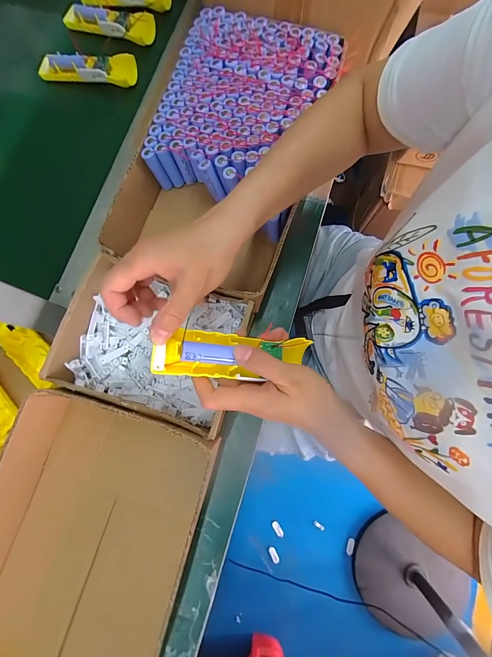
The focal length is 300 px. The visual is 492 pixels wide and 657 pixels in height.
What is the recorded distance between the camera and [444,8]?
68.4 centimetres

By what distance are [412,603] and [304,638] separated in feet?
1.263

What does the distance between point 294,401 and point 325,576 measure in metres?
1.076

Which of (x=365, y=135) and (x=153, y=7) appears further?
(x=153, y=7)

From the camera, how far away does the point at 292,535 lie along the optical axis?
105.5 centimetres

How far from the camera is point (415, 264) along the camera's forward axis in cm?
23.8

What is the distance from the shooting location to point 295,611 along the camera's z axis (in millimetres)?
1082

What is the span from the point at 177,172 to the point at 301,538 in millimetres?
1174

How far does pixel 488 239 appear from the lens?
19.2cm

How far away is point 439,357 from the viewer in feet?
0.758

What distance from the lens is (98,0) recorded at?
49.3cm

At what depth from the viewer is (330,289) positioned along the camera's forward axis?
554mm

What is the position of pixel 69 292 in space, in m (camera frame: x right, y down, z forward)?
(-0.259, -0.054, 0.433)

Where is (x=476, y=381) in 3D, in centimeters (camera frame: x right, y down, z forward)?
(16.0, 3.6, 20.8)

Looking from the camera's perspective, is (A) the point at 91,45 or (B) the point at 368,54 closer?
(B) the point at 368,54

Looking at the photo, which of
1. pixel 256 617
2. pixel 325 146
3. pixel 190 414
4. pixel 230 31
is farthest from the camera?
pixel 256 617

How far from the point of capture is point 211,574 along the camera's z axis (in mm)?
371

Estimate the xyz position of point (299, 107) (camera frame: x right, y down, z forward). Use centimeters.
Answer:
(7.3, -30.2, 39.5)

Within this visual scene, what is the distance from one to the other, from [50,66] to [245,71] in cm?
33.5

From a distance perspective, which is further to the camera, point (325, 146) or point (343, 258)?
point (343, 258)

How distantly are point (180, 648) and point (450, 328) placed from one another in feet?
1.510

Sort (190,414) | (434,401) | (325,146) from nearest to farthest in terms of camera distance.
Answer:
1. (434,401)
2. (325,146)
3. (190,414)

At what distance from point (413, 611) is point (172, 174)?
136.0cm
